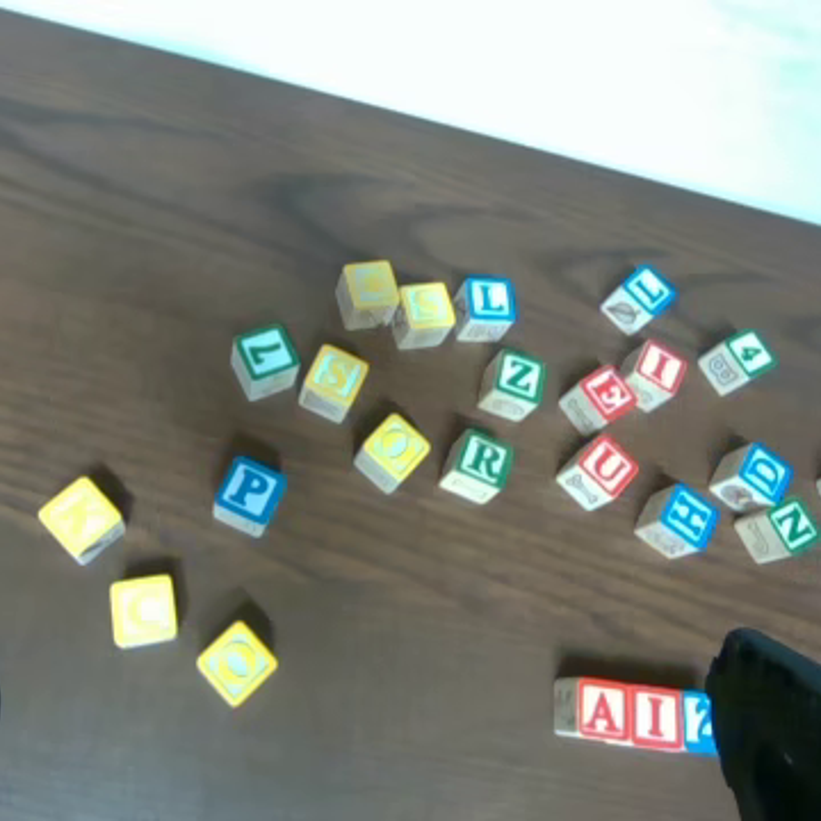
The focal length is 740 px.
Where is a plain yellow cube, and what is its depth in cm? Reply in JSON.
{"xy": [238, 662], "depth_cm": 36.2}
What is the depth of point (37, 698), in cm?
36.7
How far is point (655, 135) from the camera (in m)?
0.54
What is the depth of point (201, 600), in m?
0.40
